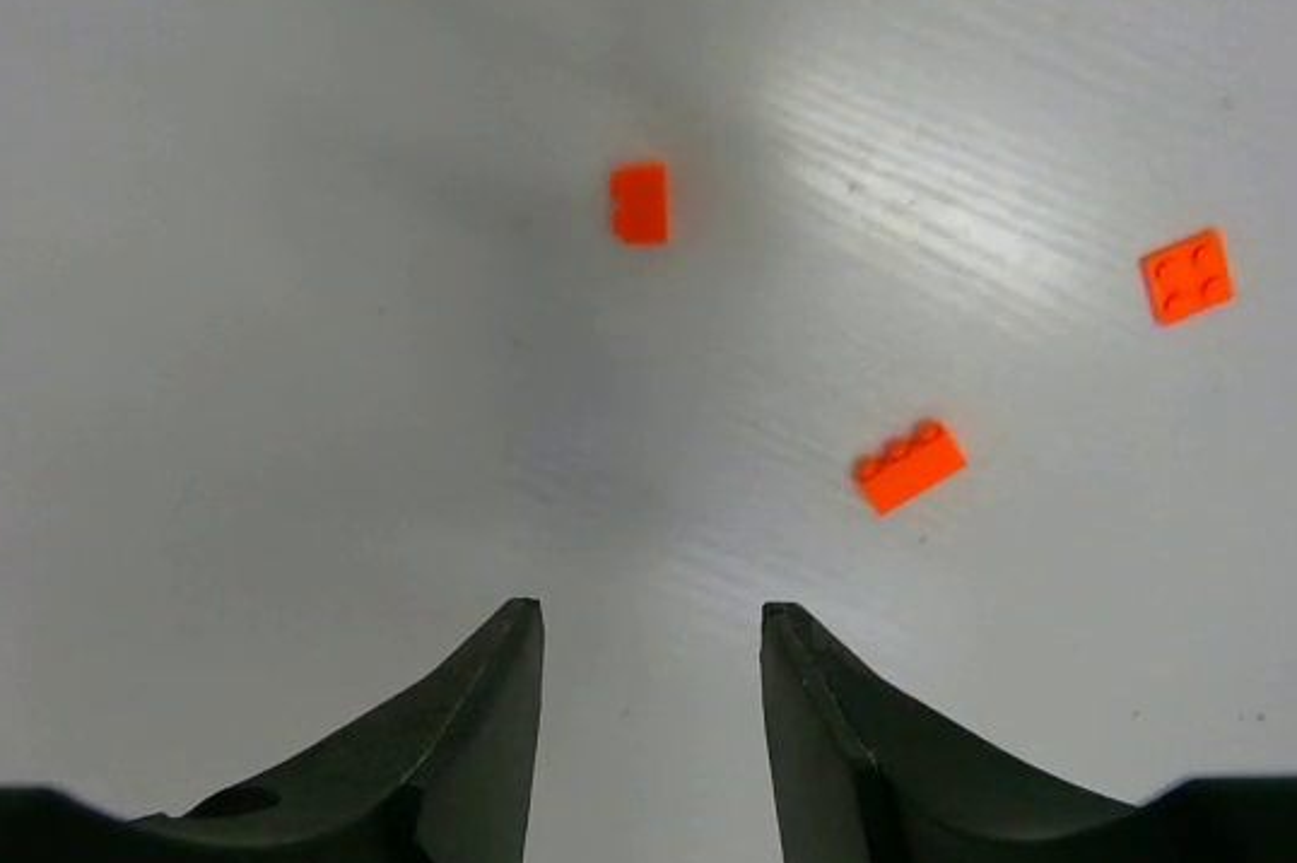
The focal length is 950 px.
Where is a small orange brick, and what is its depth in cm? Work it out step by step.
Pixel: (1187, 276)
Edge pixels: (1148, 293), (1228, 261)
Span in pixels = √((1228 − 1148)² + (293 − 261)²) = 86 px
Physical span ≈ 1.8 cm
Distance from the camera = focal length × physical span ÷ span in pixels = 950 × 1.8 ÷ 86 = 19.9 cm
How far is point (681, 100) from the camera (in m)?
0.19
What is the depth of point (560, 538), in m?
0.23
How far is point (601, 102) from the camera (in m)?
0.19
